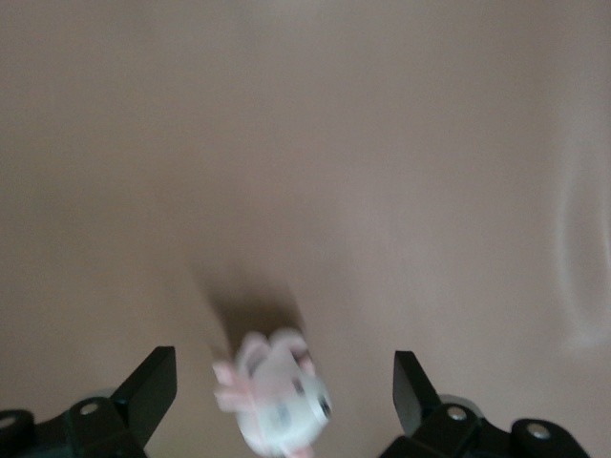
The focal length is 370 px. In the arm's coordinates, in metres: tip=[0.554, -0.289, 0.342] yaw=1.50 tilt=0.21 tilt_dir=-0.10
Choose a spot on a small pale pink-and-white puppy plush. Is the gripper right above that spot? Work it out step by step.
Small pale pink-and-white puppy plush: pixel (274, 391)
Spot straight below the gripper: (301, 205)
Gap right in the image ≈ -0.036 m
Gap up in the image ≈ -0.212 m
Image right, in the arm's axes = (cos(yaw), sin(yaw)) = (cos(1.50), sin(1.50)) = (0.071, 0.997)
Image up, in the arm's axes = (-sin(yaw), cos(yaw)) = (-0.997, 0.071)
Move = gap right * image right + gap up * image up = -0.036 * (0.071, 0.997) + (-0.212) * (-0.997, 0.071) = (0.209, -0.051) m
Target = tip + move = (0.554, -0.289) + (0.209, -0.051) = (0.763, -0.340) m
Distance to move = sqrt(0.209^2 + (-0.051)^2) = 0.215 m
Lined up (within 0.02 m)? 0.215 >= 0.02, so no
